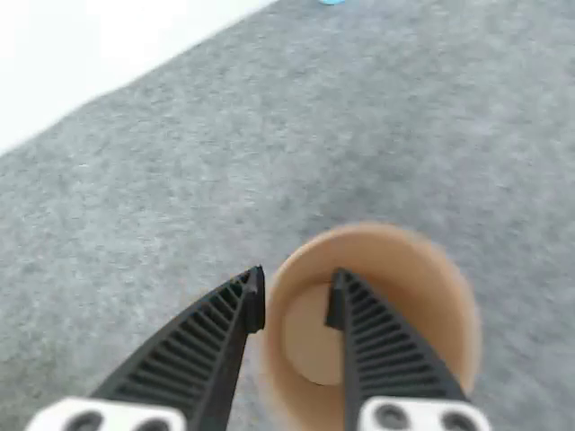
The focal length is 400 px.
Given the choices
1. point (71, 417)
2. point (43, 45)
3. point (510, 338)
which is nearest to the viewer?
point (71, 417)

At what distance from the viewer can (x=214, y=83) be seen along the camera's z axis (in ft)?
1.01

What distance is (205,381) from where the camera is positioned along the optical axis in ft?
0.29

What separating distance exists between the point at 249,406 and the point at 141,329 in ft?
0.27

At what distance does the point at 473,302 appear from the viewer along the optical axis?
0.23m

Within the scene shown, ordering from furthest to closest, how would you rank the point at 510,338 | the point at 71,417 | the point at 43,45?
the point at 43,45
the point at 510,338
the point at 71,417

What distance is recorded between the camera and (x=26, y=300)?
266 mm

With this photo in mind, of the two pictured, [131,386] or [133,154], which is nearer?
[131,386]

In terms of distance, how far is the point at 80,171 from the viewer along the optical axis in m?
0.30

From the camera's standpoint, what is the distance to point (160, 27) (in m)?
0.30

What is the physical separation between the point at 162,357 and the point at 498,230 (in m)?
0.21

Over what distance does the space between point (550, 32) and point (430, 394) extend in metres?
0.30

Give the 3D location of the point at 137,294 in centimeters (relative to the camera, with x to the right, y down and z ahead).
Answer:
(-10.0, 5.0, 25.6)

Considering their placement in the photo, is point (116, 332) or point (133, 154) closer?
point (116, 332)

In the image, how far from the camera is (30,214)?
0.29 m

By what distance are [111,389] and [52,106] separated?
0.28m

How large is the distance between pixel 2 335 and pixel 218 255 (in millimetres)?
149

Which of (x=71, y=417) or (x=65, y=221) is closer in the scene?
(x=71, y=417)

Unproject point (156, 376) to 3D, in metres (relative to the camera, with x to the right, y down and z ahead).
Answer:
(-0.030, 0.034, 0.087)

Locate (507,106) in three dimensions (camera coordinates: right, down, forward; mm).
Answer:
(140, -73, 269)

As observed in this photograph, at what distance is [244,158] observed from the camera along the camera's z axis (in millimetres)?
281

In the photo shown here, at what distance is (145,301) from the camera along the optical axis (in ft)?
0.83

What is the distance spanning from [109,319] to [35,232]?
0.297ft
